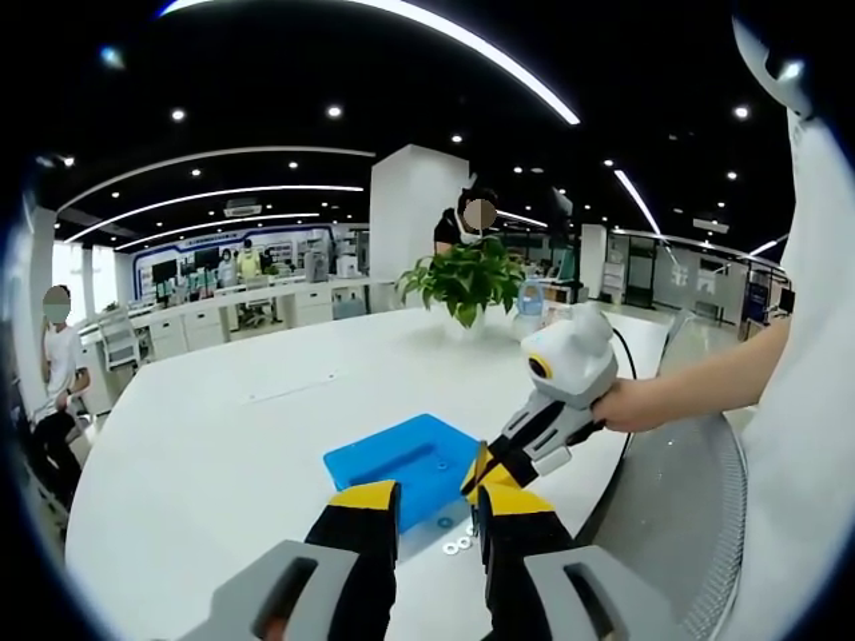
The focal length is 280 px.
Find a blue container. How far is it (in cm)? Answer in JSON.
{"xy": [425, 454], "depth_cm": 38.3}
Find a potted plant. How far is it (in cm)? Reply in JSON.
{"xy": [468, 279], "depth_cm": 75.7}
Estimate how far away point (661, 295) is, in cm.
451.8
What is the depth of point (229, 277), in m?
4.090
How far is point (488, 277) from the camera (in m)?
0.791
